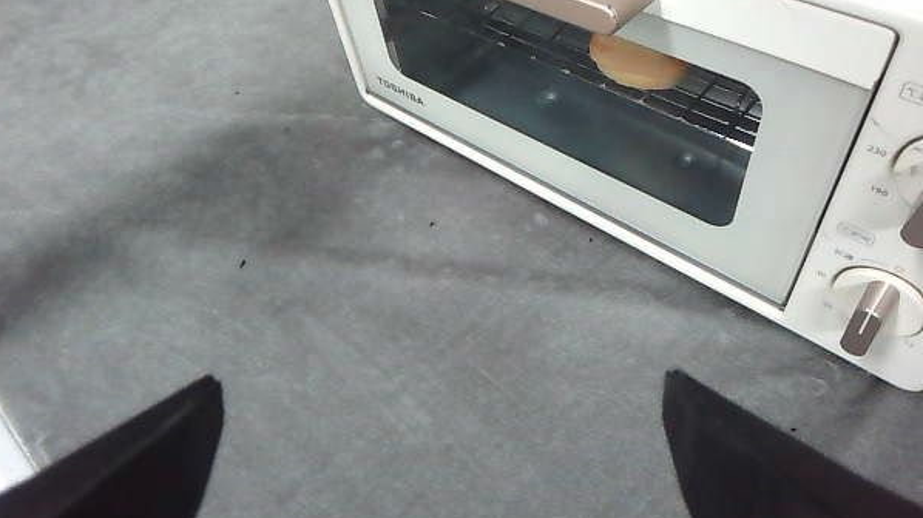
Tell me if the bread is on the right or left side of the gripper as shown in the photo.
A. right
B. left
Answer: A. right
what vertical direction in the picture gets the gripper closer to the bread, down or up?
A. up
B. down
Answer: A. up
